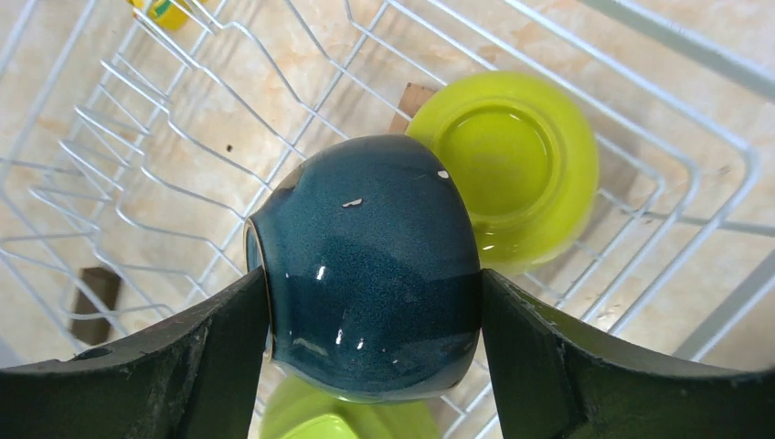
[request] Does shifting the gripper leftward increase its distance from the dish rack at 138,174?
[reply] No.
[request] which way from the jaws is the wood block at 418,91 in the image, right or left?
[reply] Right.
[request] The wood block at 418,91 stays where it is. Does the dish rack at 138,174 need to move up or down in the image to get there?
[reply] Up.
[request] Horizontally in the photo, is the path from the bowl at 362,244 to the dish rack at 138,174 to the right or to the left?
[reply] Left.
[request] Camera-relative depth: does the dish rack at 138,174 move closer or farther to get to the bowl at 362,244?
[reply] Closer.
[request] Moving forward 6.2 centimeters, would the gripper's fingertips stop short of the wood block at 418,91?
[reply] Yes.
